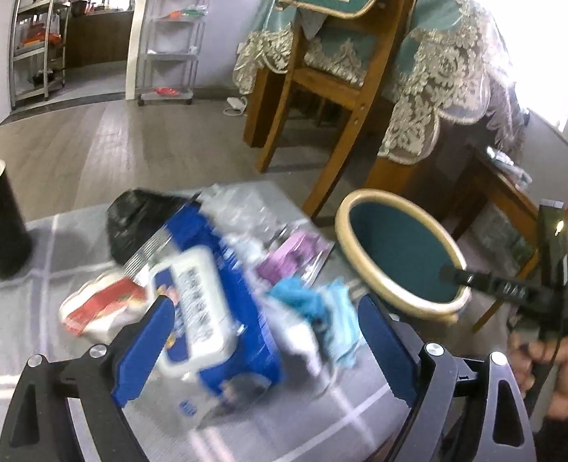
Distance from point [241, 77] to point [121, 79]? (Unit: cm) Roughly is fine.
152 cm

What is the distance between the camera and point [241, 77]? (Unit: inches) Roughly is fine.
36 in

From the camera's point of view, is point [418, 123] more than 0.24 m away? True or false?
true

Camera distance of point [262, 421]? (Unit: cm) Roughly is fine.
16 cm

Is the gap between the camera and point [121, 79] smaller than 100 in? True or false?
true

